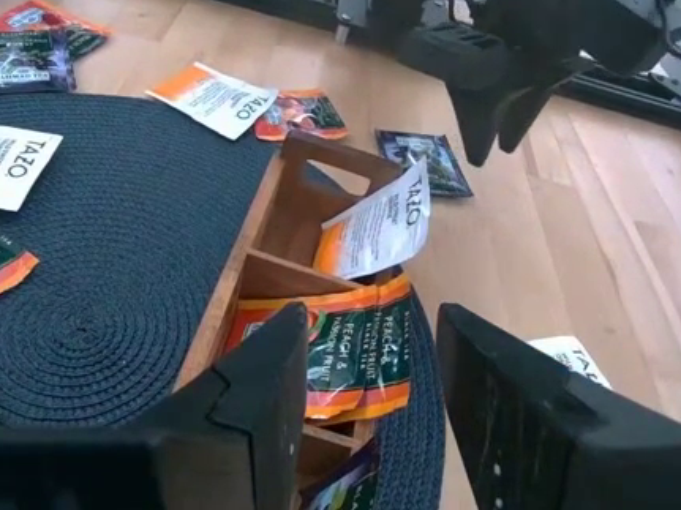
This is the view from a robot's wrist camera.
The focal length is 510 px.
Question: Compute the norm of the vector from the point at (109,158) to the point at (501,266).
A. 6.4 in
B. 10.7 in
Answer: B

Question: Checking: how far is the point at (109,158) from my camera right now?
A. 3.2 in
B. 6.4 in
C. 12.7 in
Answer: C

Question: Compute the depth of the point at (139,144) in camera coordinates.
A. 24.3 in
B. 13.2 in
Answer: B

Question: Tell me: the point at (119,501) or the point at (501,266), which is nearer the camera?
A. the point at (501,266)
B. the point at (119,501)
Answer: B

Question: How far is the point at (556,196) from me, looking through this camera?
A. 4.4 in
B. 17.2 in
C. 2.2 in
D. 8.7 in
Answer: B

